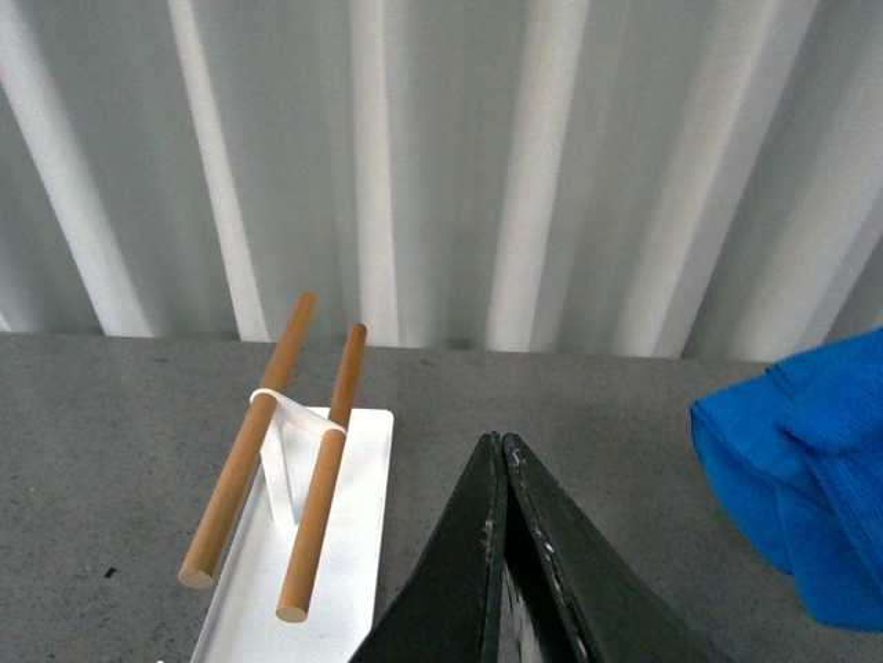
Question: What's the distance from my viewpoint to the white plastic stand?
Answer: around 35.9 centimeters

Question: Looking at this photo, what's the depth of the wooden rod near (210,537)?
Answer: around 24.9 centimeters

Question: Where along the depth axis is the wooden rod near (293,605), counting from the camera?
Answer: around 25.2 centimeters

